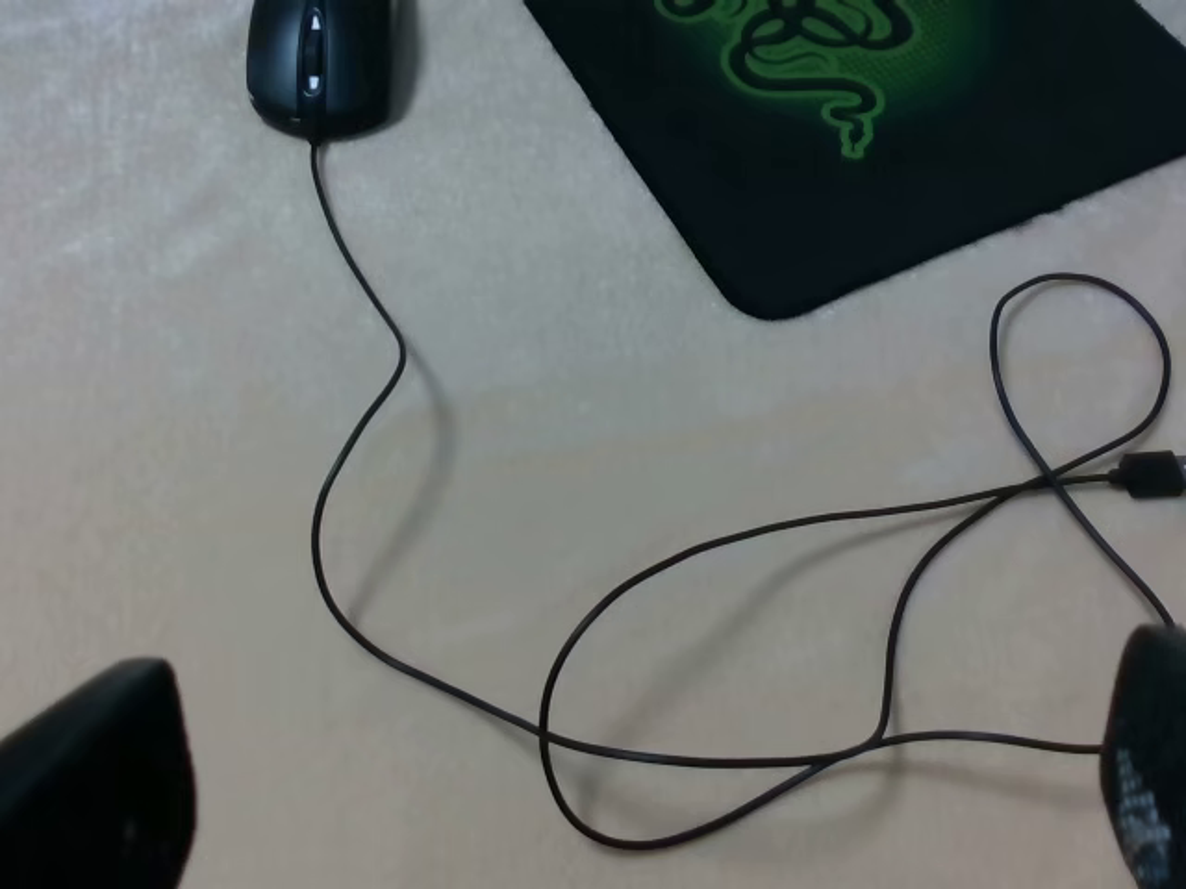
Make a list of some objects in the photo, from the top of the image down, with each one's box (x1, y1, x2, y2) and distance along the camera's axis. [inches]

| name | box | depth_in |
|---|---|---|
| black mouse pad | [526, 0, 1186, 319] | 18.1 |
| black computer mouse | [246, 0, 391, 141] | 17.9 |

